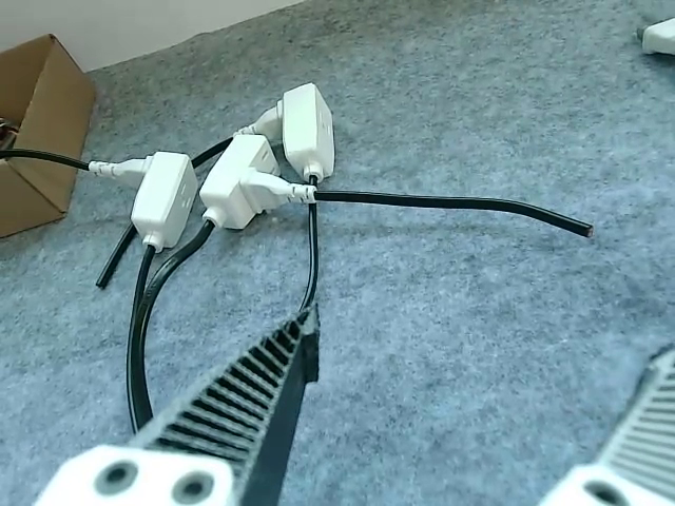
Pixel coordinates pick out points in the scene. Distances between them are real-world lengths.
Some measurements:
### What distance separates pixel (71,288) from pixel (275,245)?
~0.120 metres

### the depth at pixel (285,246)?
~0.243 metres

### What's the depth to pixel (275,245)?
~0.245 metres

